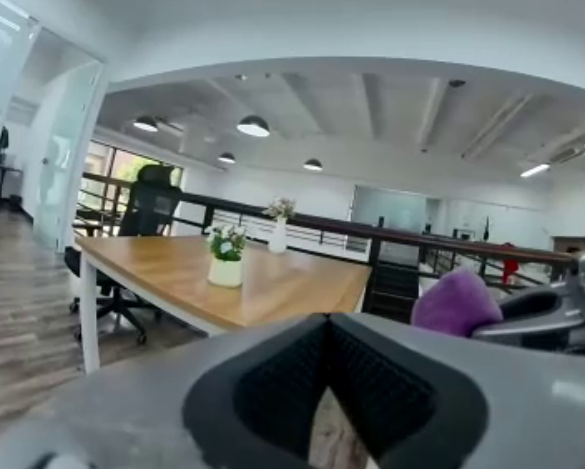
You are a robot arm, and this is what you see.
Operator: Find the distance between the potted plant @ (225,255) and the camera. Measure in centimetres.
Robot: 73.4
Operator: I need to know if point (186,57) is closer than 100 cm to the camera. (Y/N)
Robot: N
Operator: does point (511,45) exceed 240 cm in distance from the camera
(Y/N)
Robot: N
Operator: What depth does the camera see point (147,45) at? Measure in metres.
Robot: 2.294
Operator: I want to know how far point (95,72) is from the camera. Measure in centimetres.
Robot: 225.7
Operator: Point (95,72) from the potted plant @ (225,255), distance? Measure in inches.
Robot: 131.0
